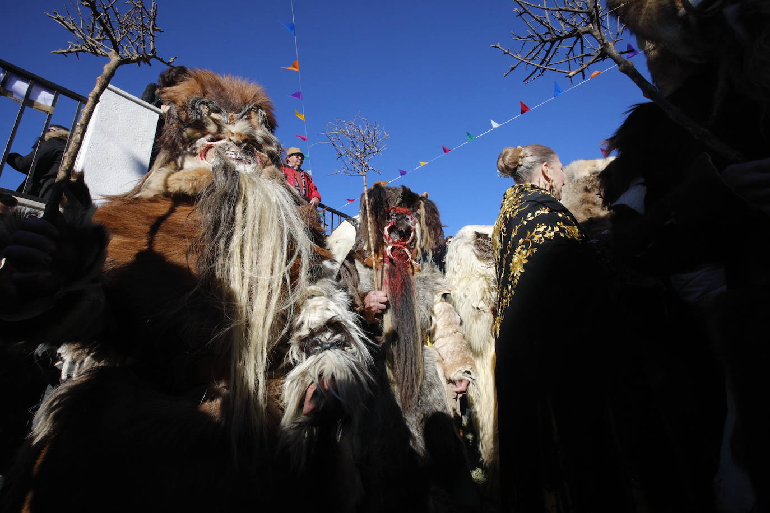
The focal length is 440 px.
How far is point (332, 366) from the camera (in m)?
0.88
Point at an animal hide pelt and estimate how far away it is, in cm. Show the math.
Location: (477, 323)
Edges: (467, 227), (493, 474)
Apparent size = √((493 - 467)² + (474 - 227)²) = 248 px
True size ≈ 122.7 cm
Distance = focal length · true size / apparent size = 440 · 122.7 / 248 = 217.7 cm
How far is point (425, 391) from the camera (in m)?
1.63
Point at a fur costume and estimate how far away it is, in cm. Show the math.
Location: (411, 302)
Edges: (378, 183), (424, 453)
Apparent size = √((424 - 378)² + (453 - 183)²) = 274 px
True size ≈ 116.8 cm
Distance = focal length · true size / apparent size = 440 · 116.8 / 274 = 187.6 cm
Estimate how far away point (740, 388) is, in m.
0.71
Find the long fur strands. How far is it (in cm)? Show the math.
Location: (251, 276)
Edges: (251, 172), (256, 435)
Apparent size = √((256 - 251)² + (435 - 172)²) = 263 px
True size ≈ 57.4 cm
Distance = focal length · true size / apparent size = 440 · 57.4 / 263 = 96.0 cm
